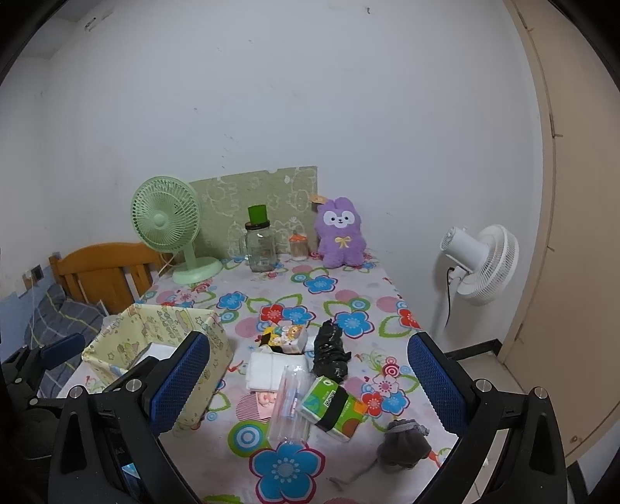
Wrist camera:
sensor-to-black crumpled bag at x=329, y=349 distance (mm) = 333
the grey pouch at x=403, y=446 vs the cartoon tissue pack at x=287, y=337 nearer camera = grey pouch
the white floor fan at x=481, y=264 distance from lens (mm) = 609
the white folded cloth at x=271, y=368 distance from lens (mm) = 307
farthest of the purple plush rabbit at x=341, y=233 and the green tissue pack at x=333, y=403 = purple plush rabbit
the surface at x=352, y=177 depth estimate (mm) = 711
